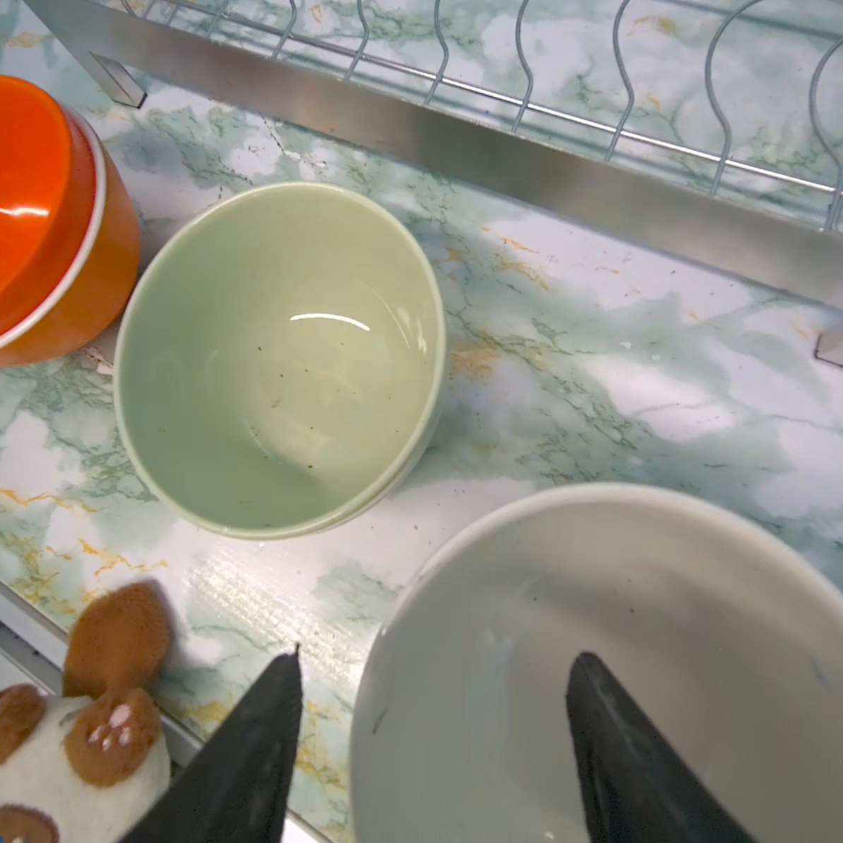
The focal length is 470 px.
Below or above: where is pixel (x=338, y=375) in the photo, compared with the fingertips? above
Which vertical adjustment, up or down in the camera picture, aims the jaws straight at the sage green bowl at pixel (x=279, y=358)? up
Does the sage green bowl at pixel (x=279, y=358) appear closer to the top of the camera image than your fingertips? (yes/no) yes
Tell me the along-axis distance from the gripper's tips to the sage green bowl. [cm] 13.5 centimeters
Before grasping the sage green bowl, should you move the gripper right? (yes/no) no
